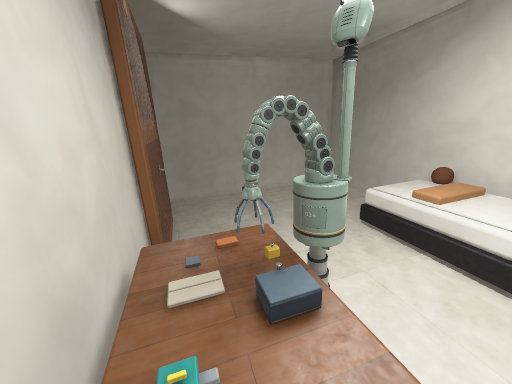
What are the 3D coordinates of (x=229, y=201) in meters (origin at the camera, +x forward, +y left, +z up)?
(4.632, 0.548, -0.196)

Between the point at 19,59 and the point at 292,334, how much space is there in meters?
1.150

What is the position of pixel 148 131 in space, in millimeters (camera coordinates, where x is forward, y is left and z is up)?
(2284, 1096, 617)

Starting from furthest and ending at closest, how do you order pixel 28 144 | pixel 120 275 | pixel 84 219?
pixel 120 275, pixel 84 219, pixel 28 144

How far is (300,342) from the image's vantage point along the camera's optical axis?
686 mm

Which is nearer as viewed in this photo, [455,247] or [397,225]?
[455,247]

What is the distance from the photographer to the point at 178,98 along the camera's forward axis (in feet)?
14.154

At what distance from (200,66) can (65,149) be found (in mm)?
4153

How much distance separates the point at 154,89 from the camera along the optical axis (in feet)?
13.613

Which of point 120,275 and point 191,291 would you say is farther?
point 120,275

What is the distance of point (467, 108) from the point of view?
9.541 feet

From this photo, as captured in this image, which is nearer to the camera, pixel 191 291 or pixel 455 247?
pixel 191 291

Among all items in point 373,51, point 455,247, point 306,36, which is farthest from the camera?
point 373,51

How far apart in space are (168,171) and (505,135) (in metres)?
5.107

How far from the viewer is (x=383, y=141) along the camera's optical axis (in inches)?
164.17

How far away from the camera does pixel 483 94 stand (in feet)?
8.988

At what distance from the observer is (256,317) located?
78.3cm

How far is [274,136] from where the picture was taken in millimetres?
5140

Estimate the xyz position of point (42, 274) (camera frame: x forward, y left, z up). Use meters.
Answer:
(0.604, 0.575, -0.222)

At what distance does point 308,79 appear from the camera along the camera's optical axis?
5052 mm

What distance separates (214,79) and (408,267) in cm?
438.8

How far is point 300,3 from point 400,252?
311.7 cm

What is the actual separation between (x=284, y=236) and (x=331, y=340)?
240.9 cm
